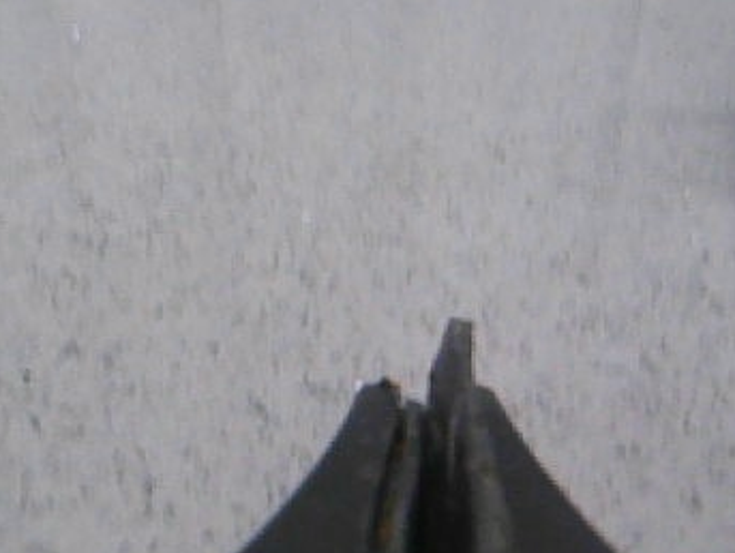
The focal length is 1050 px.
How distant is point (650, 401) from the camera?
244 millimetres

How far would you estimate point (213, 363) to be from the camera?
256 millimetres

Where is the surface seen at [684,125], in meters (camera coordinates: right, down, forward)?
(0.121, -0.057, 0.391)

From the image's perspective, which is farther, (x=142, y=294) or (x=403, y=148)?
(x=403, y=148)

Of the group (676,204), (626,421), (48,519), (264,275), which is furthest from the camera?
(676,204)

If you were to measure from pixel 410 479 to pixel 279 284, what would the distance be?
0.582 ft

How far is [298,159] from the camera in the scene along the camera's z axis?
35.9 centimetres

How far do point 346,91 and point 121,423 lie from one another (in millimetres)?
213

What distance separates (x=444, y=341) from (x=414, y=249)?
17.2cm

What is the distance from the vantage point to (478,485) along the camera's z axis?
0.097 meters

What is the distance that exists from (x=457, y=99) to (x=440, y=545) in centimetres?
31.4

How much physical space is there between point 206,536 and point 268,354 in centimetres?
6.0

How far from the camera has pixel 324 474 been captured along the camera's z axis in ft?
0.331

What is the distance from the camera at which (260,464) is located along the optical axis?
0.739 ft

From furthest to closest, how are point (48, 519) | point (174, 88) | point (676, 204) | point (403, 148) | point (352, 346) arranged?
1. point (174, 88)
2. point (403, 148)
3. point (676, 204)
4. point (352, 346)
5. point (48, 519)

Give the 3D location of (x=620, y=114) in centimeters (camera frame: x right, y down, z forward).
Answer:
(9.8, -6.3, 39.9)

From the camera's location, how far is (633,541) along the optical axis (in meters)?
0.206

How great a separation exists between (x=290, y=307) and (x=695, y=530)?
0.386 ft

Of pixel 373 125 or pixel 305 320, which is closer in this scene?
pixel 305 320

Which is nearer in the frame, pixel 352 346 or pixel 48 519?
pixel 48 519

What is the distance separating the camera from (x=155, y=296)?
28.1cm

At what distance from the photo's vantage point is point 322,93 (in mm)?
413

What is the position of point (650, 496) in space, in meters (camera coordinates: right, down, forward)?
(0.058, 0.045, 0.217)
